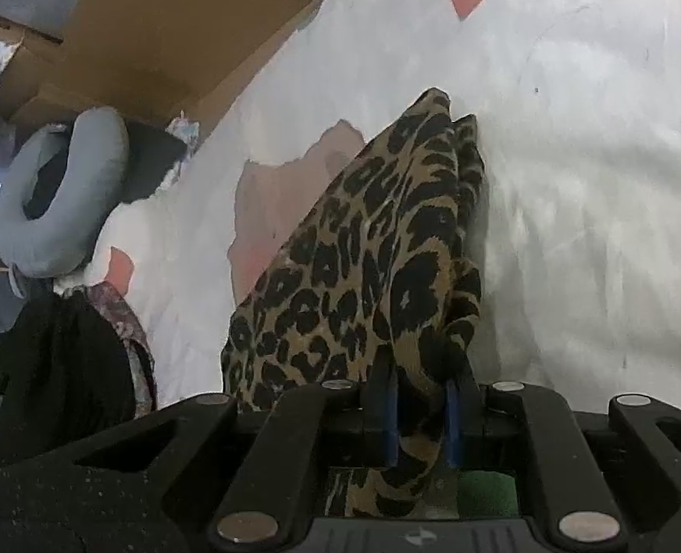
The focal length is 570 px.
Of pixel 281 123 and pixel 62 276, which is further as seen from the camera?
pixel 62 276

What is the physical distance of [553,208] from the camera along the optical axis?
8.59 inches

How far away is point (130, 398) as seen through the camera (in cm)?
58.1

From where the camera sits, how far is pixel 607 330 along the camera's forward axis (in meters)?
0.186

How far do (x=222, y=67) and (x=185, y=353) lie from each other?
0.339 m

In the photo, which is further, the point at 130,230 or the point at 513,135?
the point at 130,230

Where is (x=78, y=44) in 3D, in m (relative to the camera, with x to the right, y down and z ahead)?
(-0.340, -0.280, 0.641)

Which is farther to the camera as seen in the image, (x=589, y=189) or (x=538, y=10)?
(x=538, y=10)

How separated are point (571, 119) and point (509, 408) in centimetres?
16.1

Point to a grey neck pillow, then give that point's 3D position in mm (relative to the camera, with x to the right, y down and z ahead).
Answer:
(55, 200), at (-391, -94, 723)

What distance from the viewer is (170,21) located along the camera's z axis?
1.918ft

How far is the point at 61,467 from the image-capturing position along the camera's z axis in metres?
0.069

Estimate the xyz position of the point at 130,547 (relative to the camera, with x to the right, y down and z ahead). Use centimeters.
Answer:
(-2.3, 2.9, 5.5)

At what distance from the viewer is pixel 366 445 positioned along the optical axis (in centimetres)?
9.3

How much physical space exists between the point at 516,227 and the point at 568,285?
40 millimetres

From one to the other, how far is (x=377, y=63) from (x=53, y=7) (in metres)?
0.550

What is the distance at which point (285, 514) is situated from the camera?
0.205ft

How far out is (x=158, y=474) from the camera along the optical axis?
7.0 cm
